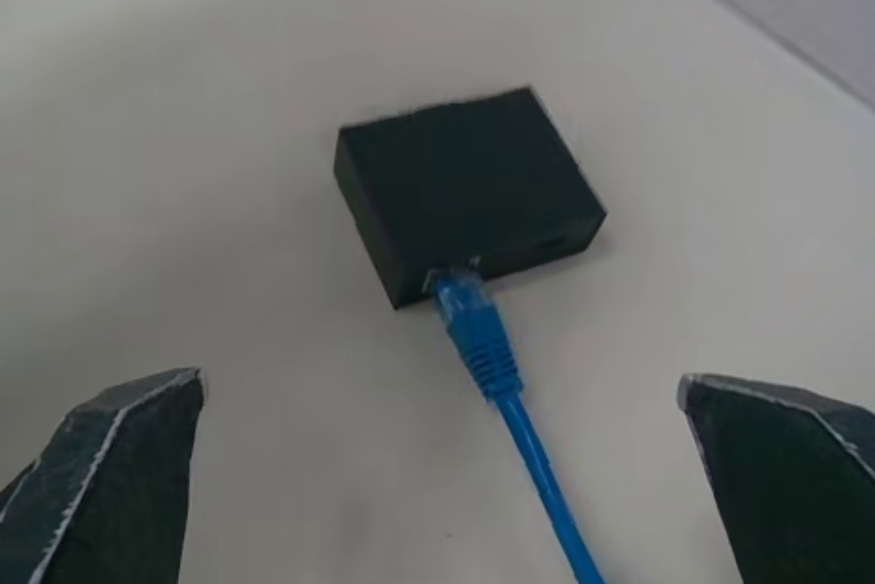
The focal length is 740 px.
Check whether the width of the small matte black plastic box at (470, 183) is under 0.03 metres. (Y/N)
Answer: N
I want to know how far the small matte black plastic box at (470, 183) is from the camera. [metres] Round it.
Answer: 0.18 metres
